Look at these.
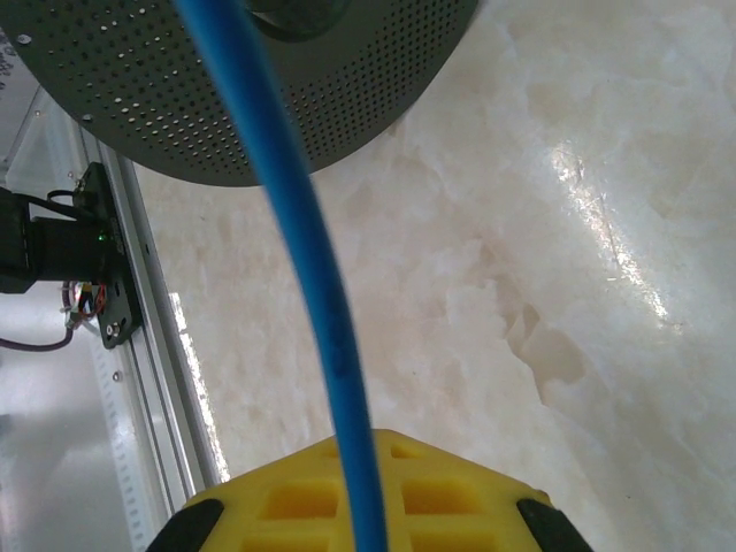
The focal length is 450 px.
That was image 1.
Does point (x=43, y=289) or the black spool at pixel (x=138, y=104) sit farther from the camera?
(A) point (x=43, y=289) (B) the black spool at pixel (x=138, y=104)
A
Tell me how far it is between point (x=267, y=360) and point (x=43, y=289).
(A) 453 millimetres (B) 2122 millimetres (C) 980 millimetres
A
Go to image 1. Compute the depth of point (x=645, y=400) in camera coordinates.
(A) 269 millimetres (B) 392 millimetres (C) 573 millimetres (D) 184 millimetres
D
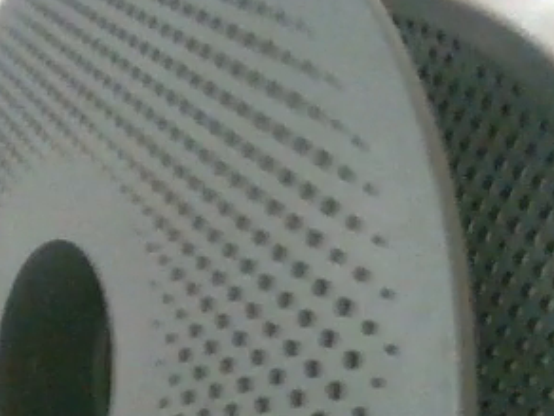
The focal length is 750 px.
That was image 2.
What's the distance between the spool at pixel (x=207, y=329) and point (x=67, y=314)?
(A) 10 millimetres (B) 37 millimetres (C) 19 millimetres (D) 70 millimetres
D
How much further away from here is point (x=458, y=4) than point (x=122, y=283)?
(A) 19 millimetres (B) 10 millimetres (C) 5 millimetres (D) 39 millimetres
D
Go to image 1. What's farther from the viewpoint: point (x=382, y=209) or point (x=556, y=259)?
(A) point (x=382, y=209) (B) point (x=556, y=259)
A
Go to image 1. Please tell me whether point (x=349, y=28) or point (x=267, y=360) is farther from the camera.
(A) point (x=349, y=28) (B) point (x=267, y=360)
B
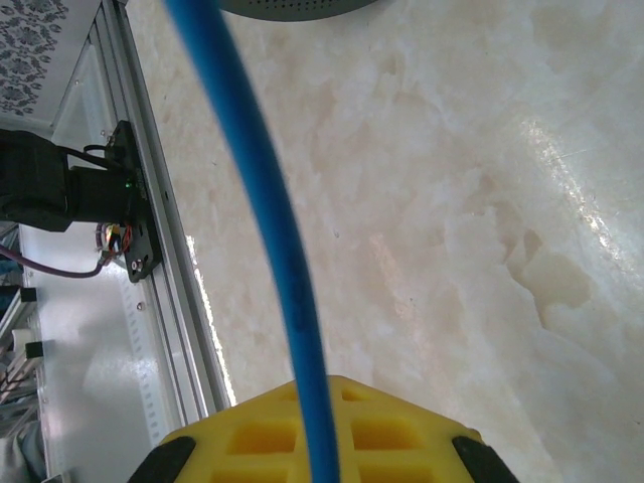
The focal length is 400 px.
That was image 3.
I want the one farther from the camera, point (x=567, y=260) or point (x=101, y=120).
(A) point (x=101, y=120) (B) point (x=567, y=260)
A
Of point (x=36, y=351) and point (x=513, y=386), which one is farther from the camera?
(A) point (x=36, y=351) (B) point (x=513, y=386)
A
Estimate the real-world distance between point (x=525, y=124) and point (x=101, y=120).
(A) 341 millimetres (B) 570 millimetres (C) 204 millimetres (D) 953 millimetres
B
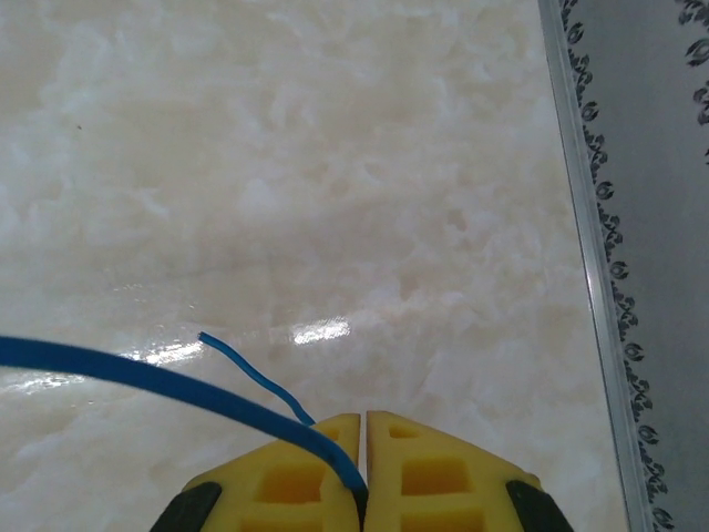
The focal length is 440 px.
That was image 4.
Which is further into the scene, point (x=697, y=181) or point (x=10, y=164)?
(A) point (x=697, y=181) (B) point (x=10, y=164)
A
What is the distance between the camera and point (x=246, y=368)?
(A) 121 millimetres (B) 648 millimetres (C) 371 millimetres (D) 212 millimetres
D
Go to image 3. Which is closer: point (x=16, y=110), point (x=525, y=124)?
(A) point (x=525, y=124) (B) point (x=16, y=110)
A
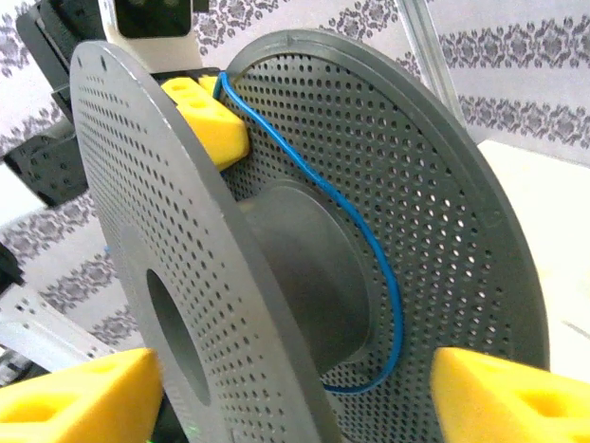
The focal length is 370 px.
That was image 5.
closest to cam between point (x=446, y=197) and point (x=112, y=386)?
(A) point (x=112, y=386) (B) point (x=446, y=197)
A
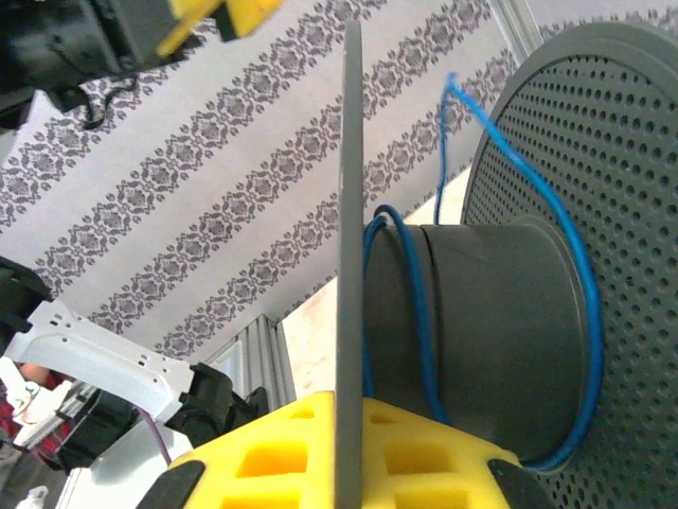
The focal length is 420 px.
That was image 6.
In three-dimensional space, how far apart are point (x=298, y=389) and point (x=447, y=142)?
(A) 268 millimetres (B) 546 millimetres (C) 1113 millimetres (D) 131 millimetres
B
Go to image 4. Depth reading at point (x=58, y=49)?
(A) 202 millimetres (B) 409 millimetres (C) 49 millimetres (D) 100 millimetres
A
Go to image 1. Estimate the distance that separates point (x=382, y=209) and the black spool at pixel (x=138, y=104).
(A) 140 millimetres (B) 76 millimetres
A
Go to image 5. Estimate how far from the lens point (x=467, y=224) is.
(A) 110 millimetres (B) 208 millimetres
A
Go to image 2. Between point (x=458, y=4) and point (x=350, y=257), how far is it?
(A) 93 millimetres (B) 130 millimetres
A
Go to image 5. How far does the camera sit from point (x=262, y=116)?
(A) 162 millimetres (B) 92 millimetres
A
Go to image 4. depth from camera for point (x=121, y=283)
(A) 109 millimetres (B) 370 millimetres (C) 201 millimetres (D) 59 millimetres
C
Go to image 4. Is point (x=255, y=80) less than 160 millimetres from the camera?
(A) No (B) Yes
A
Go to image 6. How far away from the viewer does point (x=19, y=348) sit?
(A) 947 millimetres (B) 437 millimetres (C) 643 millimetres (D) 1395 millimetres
B
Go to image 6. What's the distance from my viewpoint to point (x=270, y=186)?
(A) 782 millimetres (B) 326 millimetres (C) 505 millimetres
A
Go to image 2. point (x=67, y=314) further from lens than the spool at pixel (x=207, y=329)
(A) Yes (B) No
A
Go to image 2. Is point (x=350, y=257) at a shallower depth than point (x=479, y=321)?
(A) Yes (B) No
A
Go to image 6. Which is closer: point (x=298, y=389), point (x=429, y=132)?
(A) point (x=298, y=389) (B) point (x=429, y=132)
A
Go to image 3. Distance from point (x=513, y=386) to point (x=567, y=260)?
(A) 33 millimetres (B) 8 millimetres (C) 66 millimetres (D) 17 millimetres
C
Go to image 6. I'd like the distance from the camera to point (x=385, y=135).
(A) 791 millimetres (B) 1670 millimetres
A
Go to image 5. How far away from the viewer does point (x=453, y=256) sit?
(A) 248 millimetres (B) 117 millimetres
B
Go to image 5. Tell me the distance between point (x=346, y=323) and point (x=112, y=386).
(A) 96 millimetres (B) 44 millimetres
A
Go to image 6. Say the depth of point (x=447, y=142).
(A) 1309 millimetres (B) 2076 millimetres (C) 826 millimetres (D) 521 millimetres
C
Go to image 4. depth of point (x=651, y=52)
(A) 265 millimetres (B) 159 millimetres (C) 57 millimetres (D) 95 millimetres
A
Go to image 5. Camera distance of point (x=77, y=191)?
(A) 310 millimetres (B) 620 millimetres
A
